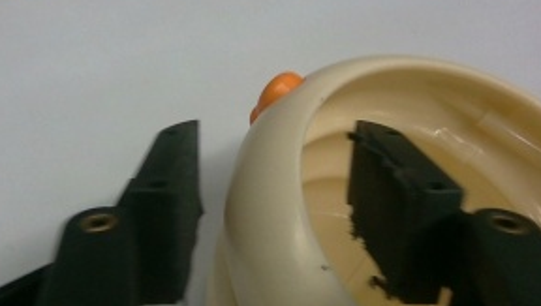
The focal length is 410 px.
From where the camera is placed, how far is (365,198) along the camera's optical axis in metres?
0.096

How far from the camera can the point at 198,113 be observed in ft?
0.699

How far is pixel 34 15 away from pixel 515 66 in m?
0.310

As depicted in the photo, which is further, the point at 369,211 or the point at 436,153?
the point at 436,153

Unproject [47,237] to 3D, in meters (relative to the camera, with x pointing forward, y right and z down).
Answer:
(0.164, -0.093, 0.035)

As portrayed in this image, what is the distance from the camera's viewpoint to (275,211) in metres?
0.081

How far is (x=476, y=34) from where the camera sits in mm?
296

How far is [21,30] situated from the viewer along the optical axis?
22.2cm

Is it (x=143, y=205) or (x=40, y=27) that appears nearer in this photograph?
(x=143, y=205)

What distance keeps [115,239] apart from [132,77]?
0.560ft

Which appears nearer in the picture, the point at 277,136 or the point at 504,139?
the point at 277,136

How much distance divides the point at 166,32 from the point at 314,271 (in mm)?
205

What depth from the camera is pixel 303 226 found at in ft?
0.258

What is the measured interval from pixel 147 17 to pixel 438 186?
0.219 metres

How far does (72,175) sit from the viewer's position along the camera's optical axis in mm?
181

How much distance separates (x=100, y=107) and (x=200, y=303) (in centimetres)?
11.0

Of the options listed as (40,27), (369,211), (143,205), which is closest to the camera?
(143,205)

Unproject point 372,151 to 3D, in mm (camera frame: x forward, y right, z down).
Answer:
(92, 22, 0)

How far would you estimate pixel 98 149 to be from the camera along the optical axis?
0.190m

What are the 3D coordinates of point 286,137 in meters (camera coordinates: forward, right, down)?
(0.091, 0.003, -0.003)

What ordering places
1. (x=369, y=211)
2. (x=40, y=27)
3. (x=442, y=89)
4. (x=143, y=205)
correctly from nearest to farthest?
(x=143, y=205) → (x=369, y=211) → (x=442, y=89) → (x=40, y=27)

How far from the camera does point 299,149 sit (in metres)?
0.089
